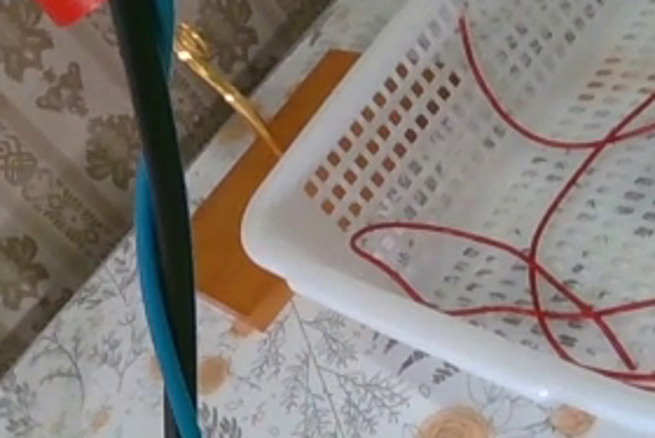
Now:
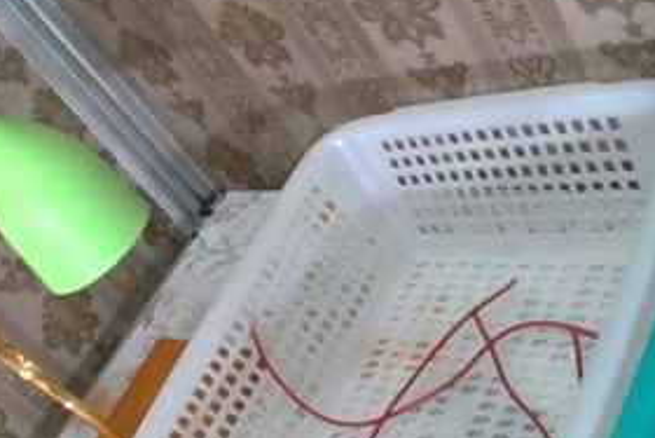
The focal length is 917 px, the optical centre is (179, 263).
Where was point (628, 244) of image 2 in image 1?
out of view
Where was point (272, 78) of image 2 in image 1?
out of view
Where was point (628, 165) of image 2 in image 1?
out of view
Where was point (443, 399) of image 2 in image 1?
out of view
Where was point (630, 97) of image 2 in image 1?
out of view
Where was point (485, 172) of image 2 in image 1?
out of view
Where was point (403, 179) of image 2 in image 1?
out of view
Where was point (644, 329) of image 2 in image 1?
out of view
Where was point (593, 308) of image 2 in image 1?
out of view
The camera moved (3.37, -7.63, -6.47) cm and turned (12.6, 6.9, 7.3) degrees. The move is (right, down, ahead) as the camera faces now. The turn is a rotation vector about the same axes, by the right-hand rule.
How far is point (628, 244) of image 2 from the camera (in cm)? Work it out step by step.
Same point in image 1: out of view, so can't triangulate
Depth by eye ≈ 54.0 cm
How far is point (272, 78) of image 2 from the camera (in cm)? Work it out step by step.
Same point in image 1: out of view, so can't triangulate
Depth by eye ≈ 74.1 cm
